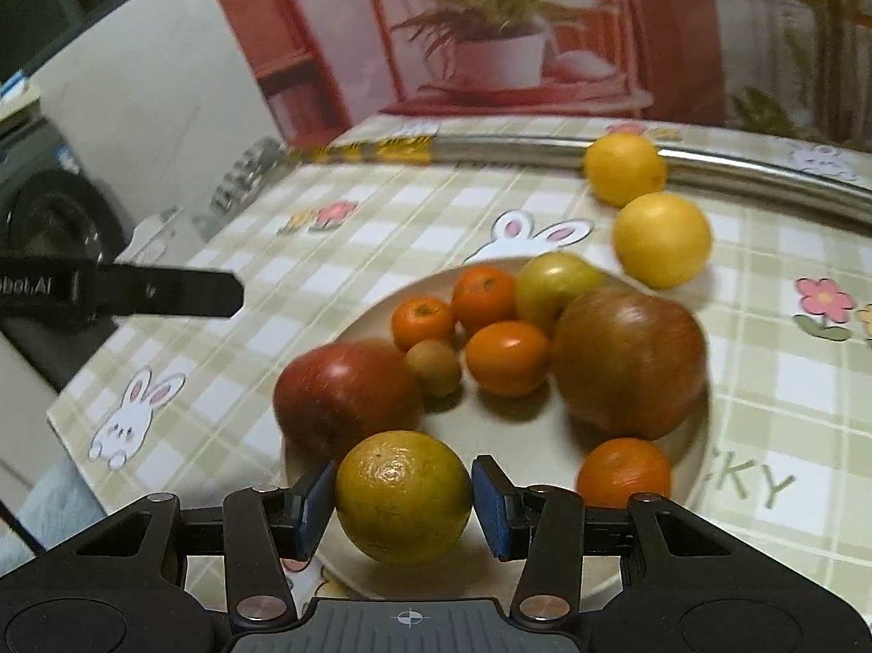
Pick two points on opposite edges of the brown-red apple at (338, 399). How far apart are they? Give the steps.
True size ≈ 6.3 cm
Opposite edges: (279, 425), (409, 370)
Size in pixels = √((409 − 279)² + (425 − 370)²) = 141 px
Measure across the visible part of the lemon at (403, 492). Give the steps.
True size ≈ 3.8 cm
Opposite edges: (403, 431), (403, 565)
Size in pixels = 565 − 431 = 134 px
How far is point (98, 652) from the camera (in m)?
0.040
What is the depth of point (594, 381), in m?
0.168
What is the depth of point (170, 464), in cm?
27.9
